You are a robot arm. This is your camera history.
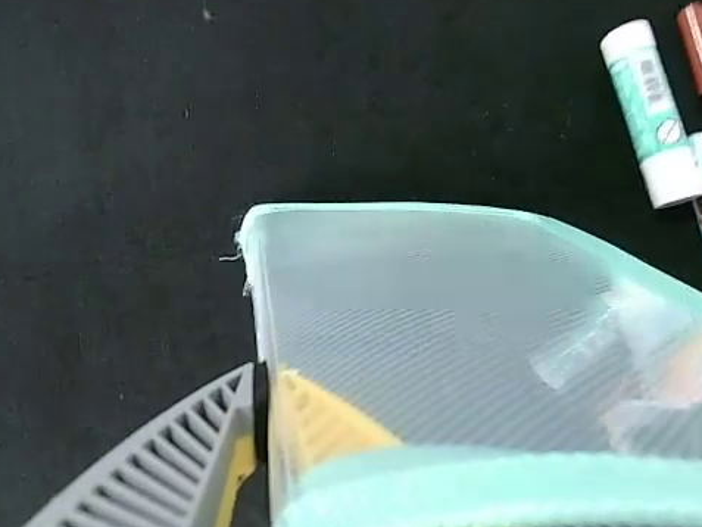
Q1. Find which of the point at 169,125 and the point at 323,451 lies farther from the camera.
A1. the point at 169,125

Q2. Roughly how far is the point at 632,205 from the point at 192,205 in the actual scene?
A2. They're about 19.9 cm apart.

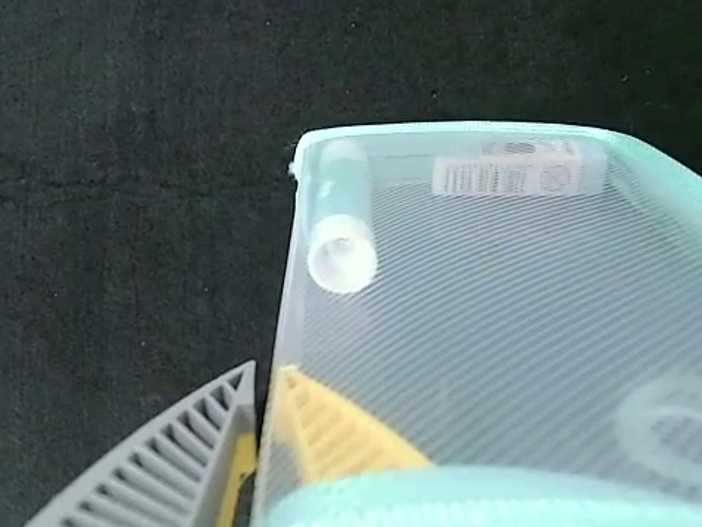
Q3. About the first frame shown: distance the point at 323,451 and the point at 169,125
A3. 25.0 cm

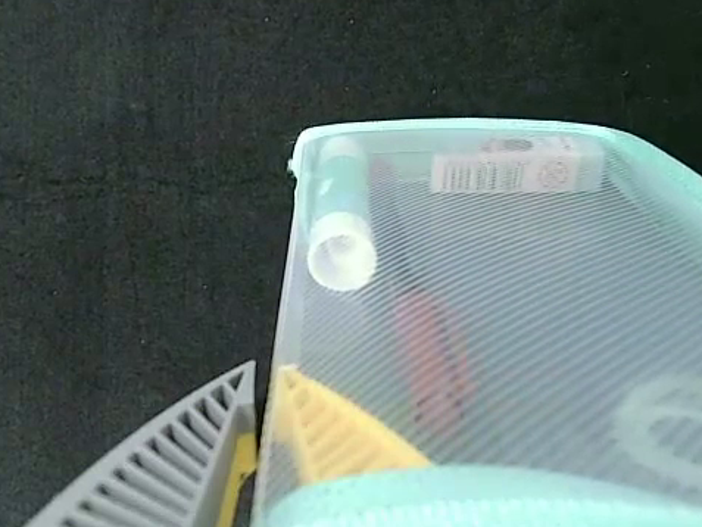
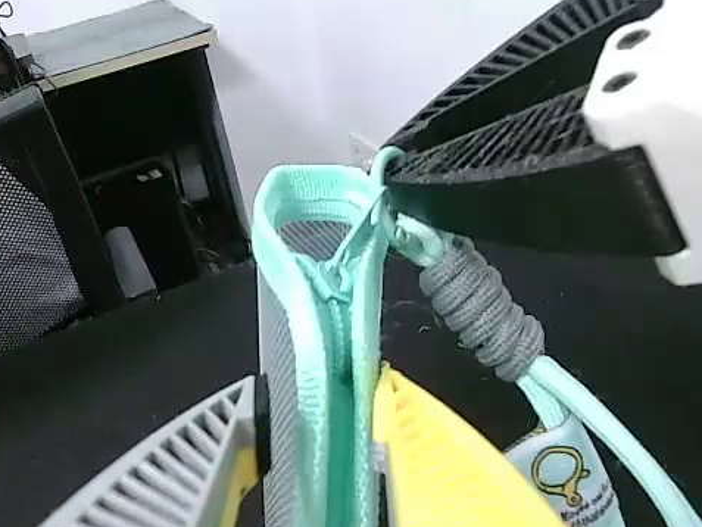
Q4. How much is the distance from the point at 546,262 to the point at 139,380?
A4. Looks like 31.3 cm.

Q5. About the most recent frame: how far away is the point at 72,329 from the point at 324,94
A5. Around 160.1 cm, point to point.

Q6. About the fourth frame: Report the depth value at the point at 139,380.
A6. About 47.2 cm.

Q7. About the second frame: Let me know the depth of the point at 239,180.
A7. Approximately 23.8 cm.

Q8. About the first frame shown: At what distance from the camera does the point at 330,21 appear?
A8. Around 32.4 cm.

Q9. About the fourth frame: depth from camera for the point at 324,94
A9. Approximately 203.2 cm.

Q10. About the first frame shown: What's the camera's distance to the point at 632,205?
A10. Maybe 31.2 cm.

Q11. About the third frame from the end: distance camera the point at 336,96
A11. Estimated at 23.8 cm.

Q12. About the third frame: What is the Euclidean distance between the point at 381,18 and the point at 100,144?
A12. Straight line: 10.9 cm.

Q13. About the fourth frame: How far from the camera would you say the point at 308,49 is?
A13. That's 196.9 cm.

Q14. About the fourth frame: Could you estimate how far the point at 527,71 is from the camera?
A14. It's about 15.2 cm away.

